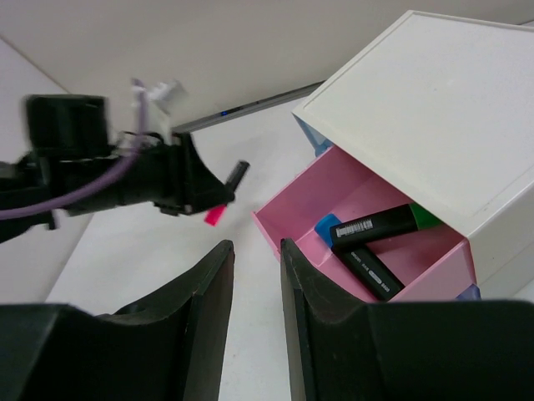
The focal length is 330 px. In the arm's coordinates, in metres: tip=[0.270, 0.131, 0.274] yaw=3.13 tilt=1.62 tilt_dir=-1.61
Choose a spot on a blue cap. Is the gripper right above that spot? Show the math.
Blue cap: at (329, 220)
Spot straight below the gripper: (333, 317)
Error right in the picture: about -0.010 m
Error up in the picture: about 0.122 m
Picture right, in the arm's axes = (cos(yaw), sin(yaw)) = (cos(3.13), sin(3.13)) = (-1.000, 0.012)
Picture up, in the arm's axes = (-sin(yaw), cos(yaw)) = (-0.012, -1.000)
Move = error right * picture right + error up * picture up = -0.010 * (-1.000, 0.012) + 0.122 * (-0.012, -1.000) = (0.009, -0.122) m
New position = tip + move = (0.270, 0.131) + (0.009, -0.122) = (0.279, 0.009) m
Distance to move = sqrt(0.009^2 + (-0.122)^2) = 0.122 m
Lined up (within 0.02 m)? 0.122 >= 0.02, so no
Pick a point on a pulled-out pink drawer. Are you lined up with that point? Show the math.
Pulled-out pink drawer: at (321, 191)
Spot straight below the gripper: (333, 317)
Error right in the picture: about -0.007 m
Error up in the picture: about 0.147 m
Picture right, in the arm's axes = (cos(yaw), sin(yaw)) = (cos(3.13), sin(3.13)) = (-1.000, 0.012)
Picture up, in the arm's axes = (-sin(yaw), cos(yaw)) = (-0.012, -1.000)
Move = error right * picture right + error up * picture up = -0.007 * (-1.000, 0.012) + 0.147 * (-0.012, -1.000) = (0.005, -0.147) m
New position = tip + move = (0.270, 0.131) + (0.005, -0.147) = (0.275, -0.016) m
Distance to move = sqrt(0.005^2 + (-0.147)^2) = 0.147 m
Lined up (within 0.02 m)? 0.147 >= 0.02, so no
